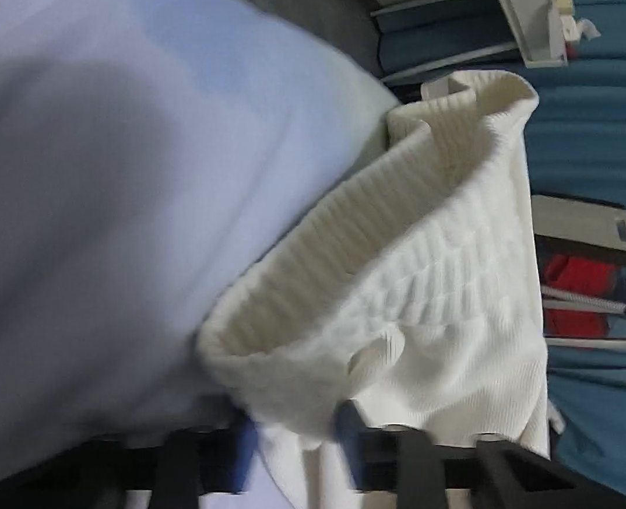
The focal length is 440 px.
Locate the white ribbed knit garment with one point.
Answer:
(411, 248)

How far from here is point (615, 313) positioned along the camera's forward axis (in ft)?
3.70

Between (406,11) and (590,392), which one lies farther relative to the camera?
(406,11)

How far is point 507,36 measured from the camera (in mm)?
1522

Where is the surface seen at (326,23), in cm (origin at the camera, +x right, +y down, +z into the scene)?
(5.4, -85.1, 143.8)

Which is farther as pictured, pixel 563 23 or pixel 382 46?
pixel 382 46

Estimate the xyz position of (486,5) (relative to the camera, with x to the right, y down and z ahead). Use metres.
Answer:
(0.751, -1.099, 1.564)

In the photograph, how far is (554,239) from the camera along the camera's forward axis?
1065 millimetres

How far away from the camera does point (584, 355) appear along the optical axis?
4.420 feet

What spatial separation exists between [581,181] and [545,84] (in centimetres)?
41.5

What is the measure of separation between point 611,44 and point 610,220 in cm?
82.3

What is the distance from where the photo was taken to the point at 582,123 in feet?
4.62

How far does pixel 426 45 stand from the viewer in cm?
170.6

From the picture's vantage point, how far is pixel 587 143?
54.91 inches

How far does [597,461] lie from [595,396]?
25.9cm

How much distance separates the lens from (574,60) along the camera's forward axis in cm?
140.2

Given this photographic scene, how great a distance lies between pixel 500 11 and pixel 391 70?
575 mm
